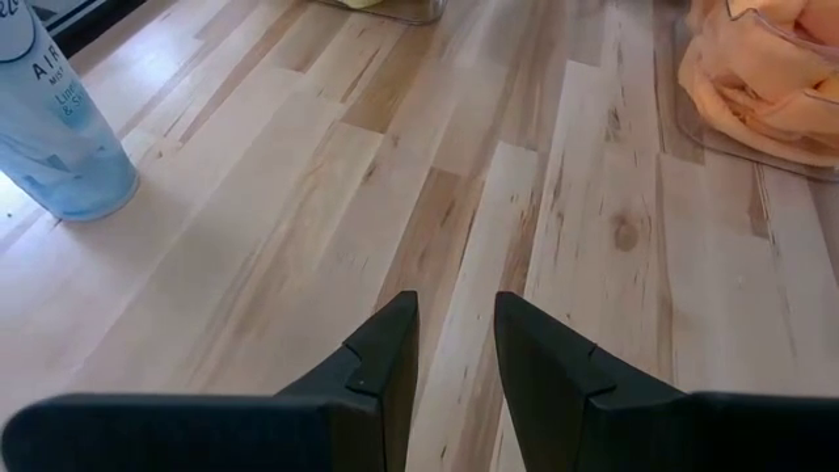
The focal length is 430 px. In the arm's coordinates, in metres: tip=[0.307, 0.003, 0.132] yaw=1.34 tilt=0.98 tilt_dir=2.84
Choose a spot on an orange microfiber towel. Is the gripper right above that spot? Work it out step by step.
Orange microfiber towel: at (758, 72)
Spot straight below the gripper: (417, 434)
Offset right in the picture ≈ 0.264 m
Offset up in the picture ≈ 0.253 m
Picture right, in the arm's axes = (cos(yaw), sin(yaw)) = (cos(1.34), sin(1.34)) = (0.229, 0.973)
Picture up, in the arm's axes = (-sin(yaw), cos(yaw)) = (-0.973, 0.229)
Move = offset right × picture right + offset up × picture up = 0.264 × (0.229, 0.973) + 0.253 × (-0.973, 0.229) = (-0.186, 0.315) m
New position = tip + move = (0.307, 0.003) + (-0.186, 0.315) = (0.121, 0.318) m
Distance to move = √((-0.186)² + 0.315²) = 0.366 m
Lined up (within 0.02 m)? 0.366 ≥ 0.02, so no
